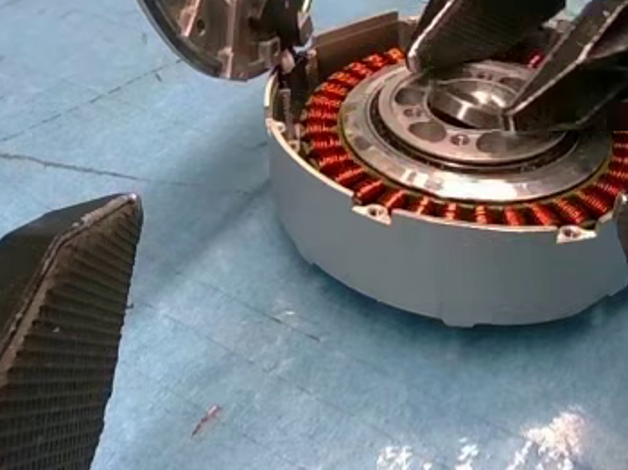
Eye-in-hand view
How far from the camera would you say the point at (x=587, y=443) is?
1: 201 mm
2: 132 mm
2: 132 mm
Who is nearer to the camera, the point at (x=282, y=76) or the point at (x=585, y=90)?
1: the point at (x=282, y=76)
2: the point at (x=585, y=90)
2: the point at (x=585, y=90)
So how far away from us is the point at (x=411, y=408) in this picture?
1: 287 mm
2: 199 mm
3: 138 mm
3: 138 mm
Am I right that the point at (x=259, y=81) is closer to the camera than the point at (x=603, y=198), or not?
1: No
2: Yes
1: No
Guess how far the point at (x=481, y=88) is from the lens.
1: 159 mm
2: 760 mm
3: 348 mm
1: 159 mm
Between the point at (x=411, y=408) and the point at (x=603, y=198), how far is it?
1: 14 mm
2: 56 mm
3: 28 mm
2: 56 mm
